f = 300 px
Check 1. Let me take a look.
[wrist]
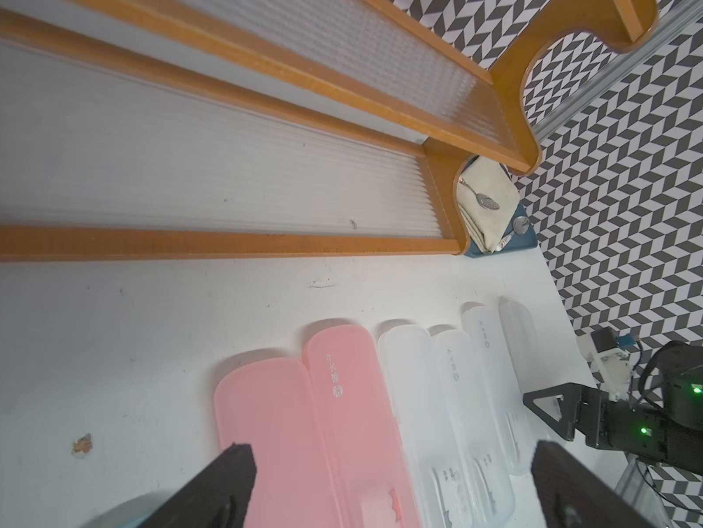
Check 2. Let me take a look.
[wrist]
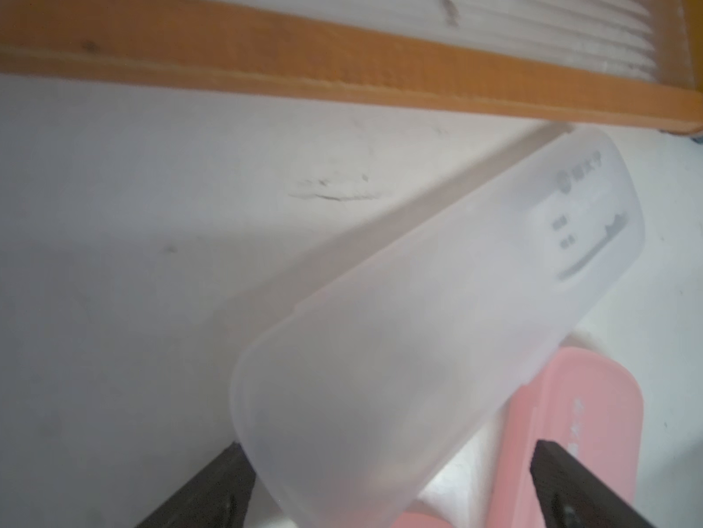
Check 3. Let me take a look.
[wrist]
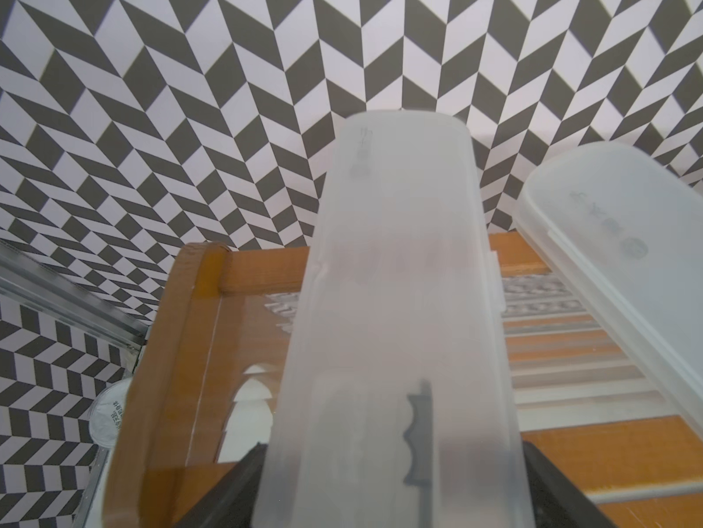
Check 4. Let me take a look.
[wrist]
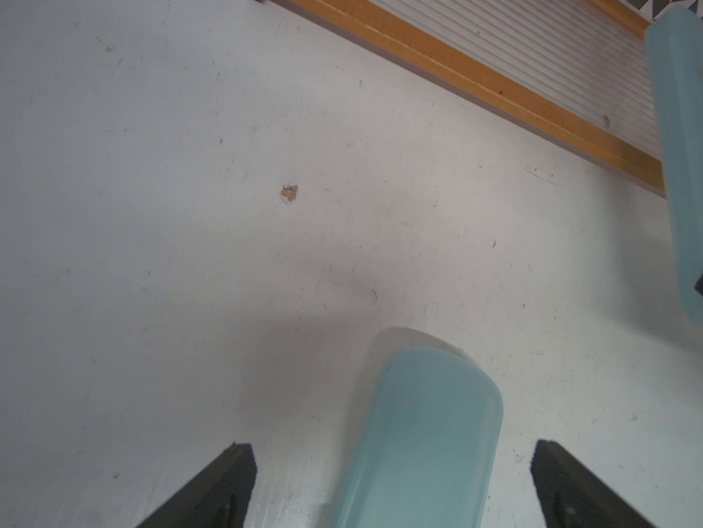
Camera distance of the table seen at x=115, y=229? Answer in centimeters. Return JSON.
{"value_cm": 16.0}

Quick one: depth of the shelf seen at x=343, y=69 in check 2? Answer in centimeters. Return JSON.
{"value_cm": 9.7}

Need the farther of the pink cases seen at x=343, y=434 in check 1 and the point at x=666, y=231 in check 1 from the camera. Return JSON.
{"value": "point at x=666, y=231 in check 1"}

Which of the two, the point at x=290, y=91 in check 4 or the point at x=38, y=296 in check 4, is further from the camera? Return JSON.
{"value": "point at x=290, y=91 in check 4"}

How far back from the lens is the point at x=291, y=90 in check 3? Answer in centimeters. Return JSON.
{"value_cm": 20.6}

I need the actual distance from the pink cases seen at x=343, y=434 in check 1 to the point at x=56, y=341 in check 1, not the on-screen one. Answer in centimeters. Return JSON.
{"value_cm": 22.0}

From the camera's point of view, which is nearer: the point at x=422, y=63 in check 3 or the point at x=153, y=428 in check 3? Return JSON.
{"value": "point at x=153, y=428 in check 3"}

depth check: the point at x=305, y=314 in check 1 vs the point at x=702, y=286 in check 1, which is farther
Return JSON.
{"value": "point at x=702, y=286 in check 1"}

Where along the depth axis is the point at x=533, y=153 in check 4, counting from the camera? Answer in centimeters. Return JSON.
{"value_cm": 24.6}

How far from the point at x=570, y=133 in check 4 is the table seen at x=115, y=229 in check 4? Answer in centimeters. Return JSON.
{"value_cm": 31.3}

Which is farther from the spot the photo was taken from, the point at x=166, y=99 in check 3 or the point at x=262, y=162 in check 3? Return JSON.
{"value": "point at x=262, y=162 in check 3"}

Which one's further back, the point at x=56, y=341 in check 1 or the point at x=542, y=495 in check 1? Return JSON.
{"value": "point at x=56, y=341 in check 1"}

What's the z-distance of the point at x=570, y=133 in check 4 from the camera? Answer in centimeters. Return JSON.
{"value_cm": 22.8}

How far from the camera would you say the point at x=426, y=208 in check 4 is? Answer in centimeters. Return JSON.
{"value_cm": 20.7}

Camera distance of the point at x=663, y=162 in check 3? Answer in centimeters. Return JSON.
{"value_cm": 24.4}

